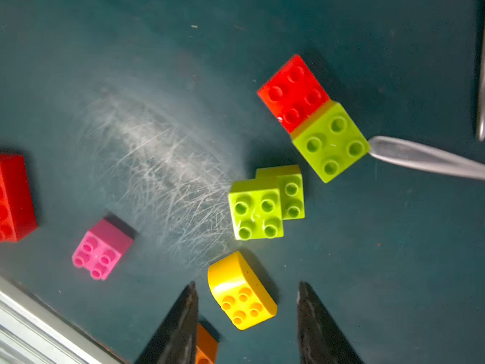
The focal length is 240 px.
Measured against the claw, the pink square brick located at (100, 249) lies left.
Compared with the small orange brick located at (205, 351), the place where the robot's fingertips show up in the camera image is higher.
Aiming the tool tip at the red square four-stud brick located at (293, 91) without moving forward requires 3.0 cm right and 5.9 cm up.
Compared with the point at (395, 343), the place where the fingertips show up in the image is higher.
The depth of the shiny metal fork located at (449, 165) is 16.4 cm.
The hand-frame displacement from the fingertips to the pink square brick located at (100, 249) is 11.3 cm left, 5.5 cm down and 7.9 cm forward.
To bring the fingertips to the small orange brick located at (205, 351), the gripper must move 3.2 cm left, 14.9 cm down and 5.9 cm forward.
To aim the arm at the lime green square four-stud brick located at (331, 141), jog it 4.8 cm right and 3.9 cm up.
